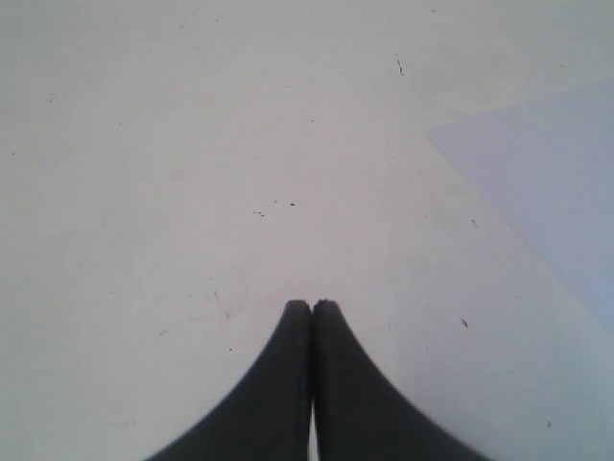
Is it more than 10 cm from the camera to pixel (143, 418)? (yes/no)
yes

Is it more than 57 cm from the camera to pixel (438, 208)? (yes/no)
no

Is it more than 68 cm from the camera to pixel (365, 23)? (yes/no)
no

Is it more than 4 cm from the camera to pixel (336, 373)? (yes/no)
yes

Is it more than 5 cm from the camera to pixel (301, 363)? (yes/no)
yes

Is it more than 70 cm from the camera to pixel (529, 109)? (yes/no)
no

